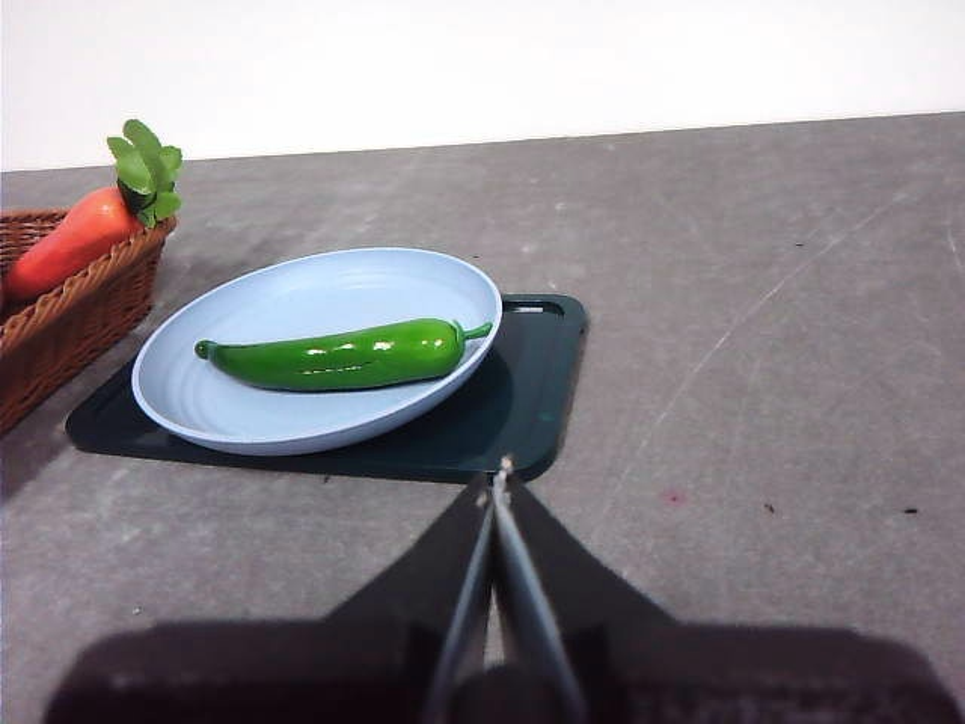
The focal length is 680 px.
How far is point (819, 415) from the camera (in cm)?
31.5
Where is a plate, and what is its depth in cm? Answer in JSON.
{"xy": [333, 293], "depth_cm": 44.5}
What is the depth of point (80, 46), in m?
0.747
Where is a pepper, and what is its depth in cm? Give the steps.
Location: (410, 350)
Edges: (221, 370), (464, 346)
Size in the image = √((464 - 221)² + (370 - 346)²) = 244 px
Actual size ≈ 13.4 cm
Depth = focal length · actual size / size in the image = 680 · 13.4 / 244 = 37.3 cm
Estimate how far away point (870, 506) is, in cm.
26.9
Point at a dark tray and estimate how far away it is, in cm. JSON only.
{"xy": [510, 408], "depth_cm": 34.3}
